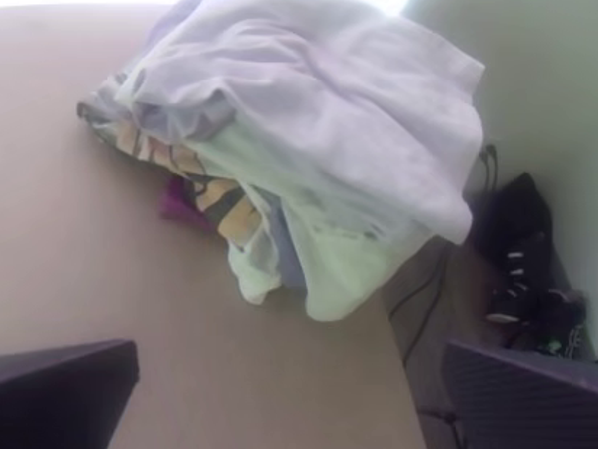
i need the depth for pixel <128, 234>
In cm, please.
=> 39.1cm
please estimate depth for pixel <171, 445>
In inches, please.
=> 12.6in
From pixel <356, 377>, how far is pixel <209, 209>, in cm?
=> 17.9cm
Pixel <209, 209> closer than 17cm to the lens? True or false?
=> False
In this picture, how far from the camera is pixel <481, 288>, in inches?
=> 64.9in
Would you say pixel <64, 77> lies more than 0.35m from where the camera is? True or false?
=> True
